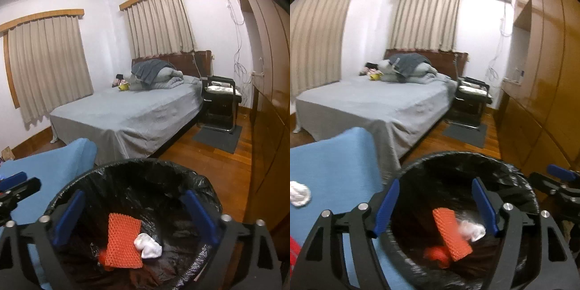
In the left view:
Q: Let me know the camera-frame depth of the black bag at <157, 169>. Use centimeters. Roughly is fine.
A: 32 cm
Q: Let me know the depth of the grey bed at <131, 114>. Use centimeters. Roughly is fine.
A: 87 cm
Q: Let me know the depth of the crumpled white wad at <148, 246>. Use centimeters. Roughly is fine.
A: 24 cm
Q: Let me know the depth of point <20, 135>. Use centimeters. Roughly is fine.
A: 171 cm
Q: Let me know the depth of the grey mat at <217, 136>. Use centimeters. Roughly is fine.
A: 138 cm
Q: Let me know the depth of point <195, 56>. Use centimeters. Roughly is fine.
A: 186 cm
